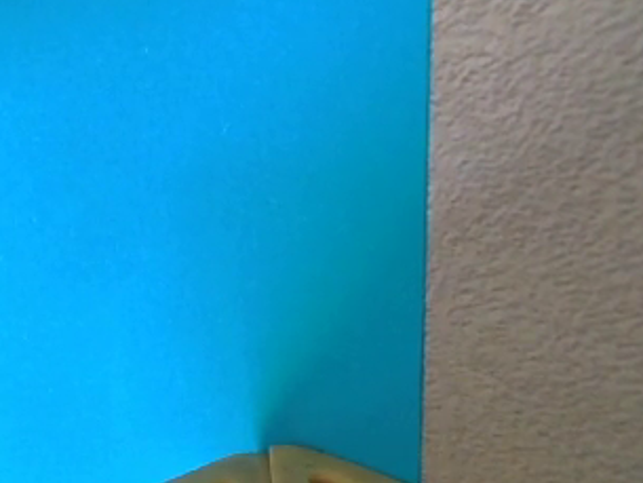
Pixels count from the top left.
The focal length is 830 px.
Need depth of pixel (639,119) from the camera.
5.2 cm
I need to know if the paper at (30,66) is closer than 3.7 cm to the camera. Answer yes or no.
No
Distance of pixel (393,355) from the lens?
7.5 cm
